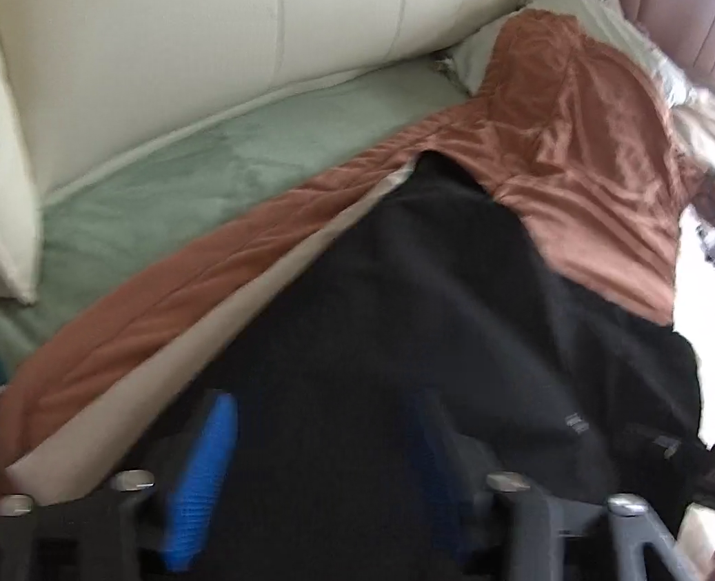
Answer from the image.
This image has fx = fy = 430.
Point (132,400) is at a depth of 0.165 meters.
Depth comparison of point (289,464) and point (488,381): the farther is point (488,381).
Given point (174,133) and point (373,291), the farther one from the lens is point (174,133).
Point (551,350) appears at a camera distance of 0.217 meters.
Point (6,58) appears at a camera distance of 0.167 meters.
